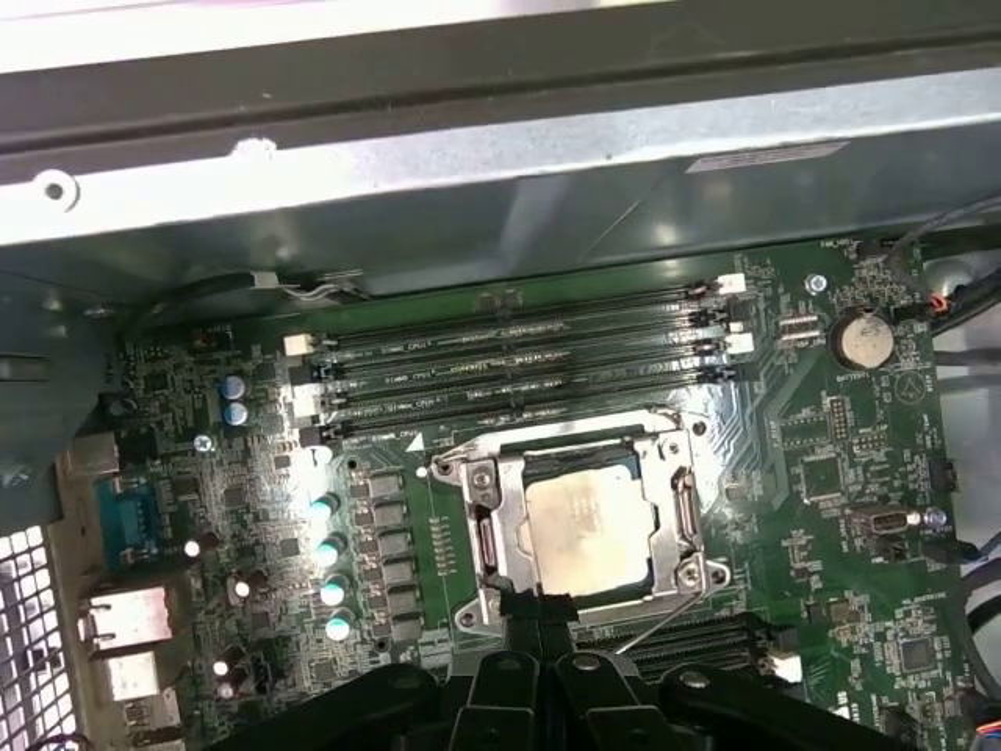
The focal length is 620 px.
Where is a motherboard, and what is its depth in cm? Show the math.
Pixel: (690, 445)
Endpoints: (103, 543), (951, 490)
Size in the image = sqrt((951 - 103)^2 + (543 - 490)^2) = 850 px
Actual size ≈ 30.8 cm
Depth = focal length * actual size / size in the image = 620 * 30.8 / 850 = 22.5 cm
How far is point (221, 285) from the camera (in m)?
0.165
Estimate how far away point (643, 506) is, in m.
0.224
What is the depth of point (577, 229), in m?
0.163
